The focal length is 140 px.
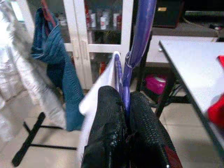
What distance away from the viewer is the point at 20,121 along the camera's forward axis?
0.720 metres

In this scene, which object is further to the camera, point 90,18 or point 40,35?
point 90,18

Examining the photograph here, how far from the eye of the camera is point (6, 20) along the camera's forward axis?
421mm

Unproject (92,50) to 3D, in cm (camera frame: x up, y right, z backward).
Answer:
(24.1, -15.5, -106.3)

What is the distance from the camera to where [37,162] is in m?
0.843

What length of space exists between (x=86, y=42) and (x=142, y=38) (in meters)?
1.024

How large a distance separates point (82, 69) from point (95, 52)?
20.1 centimetres

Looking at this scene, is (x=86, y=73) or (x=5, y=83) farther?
(x=86, y=73)

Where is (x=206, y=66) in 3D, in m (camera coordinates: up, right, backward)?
(0.042, 0.257, -0.385)

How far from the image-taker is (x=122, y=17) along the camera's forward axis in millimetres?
905

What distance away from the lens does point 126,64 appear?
0.245ft

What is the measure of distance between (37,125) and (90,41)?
28.26 inches

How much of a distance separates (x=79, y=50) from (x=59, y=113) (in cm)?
63.0

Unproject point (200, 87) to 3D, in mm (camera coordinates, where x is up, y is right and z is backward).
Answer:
(-12, 196, -318)

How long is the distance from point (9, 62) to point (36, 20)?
0.622 feet

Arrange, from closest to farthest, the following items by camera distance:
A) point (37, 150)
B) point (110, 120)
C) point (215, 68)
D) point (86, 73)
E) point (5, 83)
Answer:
point (110, 120) < point (215, 68) < point (5, 83) < point (37, 150) < point (86, 73)

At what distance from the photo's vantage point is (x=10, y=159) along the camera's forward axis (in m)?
0.853

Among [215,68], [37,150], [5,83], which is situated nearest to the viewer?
[215,68]

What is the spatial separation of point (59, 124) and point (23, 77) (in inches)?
9.74

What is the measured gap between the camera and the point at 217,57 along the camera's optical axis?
1.395ft

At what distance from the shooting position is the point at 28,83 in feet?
1.486

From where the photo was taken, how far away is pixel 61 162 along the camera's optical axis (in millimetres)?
846

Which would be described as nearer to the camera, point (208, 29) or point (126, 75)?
point (126, 75)
